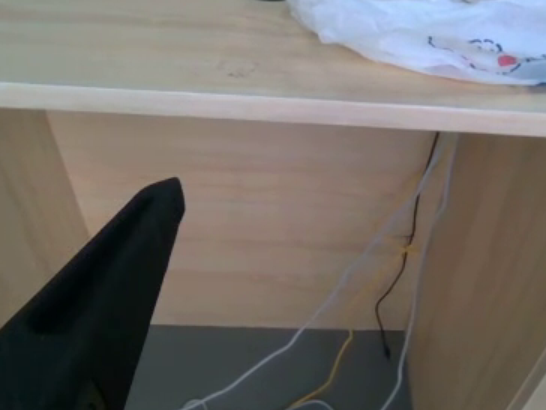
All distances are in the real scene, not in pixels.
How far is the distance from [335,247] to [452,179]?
31.1cm

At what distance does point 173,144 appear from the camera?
928 millimetres

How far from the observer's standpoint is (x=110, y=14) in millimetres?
429

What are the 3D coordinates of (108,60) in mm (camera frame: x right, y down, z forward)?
(-116, -103, 371)

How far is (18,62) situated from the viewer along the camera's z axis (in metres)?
0.369

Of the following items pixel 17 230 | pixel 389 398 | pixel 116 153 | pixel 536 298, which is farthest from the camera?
pixel 389 398

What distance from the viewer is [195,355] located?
1.238m

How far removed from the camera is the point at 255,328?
4.182 ft

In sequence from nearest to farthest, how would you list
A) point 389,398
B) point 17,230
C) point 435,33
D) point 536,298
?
1. point 435,33
2. point 536,298
3. point 17,230
4. point 389,398

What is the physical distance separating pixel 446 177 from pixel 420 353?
41.6 centimetres

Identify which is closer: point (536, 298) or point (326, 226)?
point (536, 298)

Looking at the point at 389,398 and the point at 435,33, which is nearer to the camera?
the point at 435,33

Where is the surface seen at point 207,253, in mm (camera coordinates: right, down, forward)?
(-142, 108, 1116)

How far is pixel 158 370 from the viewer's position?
1223 millimetres

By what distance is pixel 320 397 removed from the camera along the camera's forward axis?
1139mm

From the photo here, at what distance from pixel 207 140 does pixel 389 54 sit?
59.1cm

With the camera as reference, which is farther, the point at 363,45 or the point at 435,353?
the point at 435,353

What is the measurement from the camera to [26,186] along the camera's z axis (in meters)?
0.868

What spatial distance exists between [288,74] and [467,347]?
2.000ft

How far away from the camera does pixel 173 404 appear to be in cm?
116.1

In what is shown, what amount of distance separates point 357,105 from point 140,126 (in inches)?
26.31

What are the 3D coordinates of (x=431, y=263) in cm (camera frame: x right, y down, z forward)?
(32.7, 12.2, 97.9)

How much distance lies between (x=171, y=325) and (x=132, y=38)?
1.019 metres
